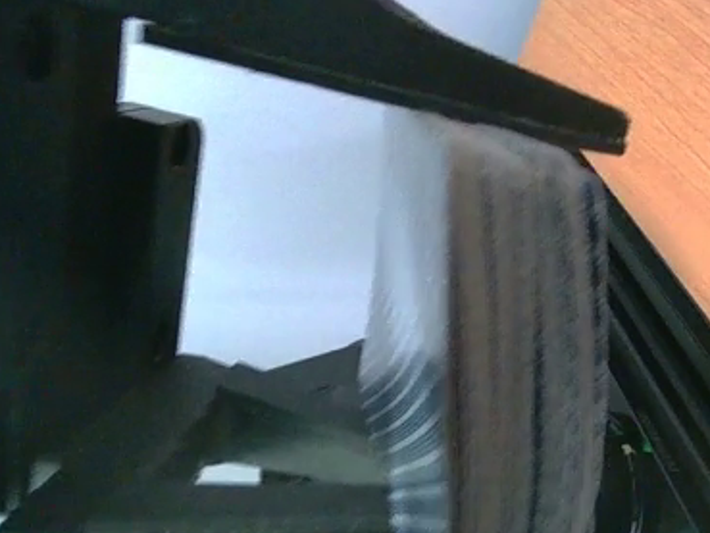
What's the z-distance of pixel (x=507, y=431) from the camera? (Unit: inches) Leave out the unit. 2.8
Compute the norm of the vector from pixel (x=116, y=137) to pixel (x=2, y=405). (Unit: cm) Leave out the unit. 4.2
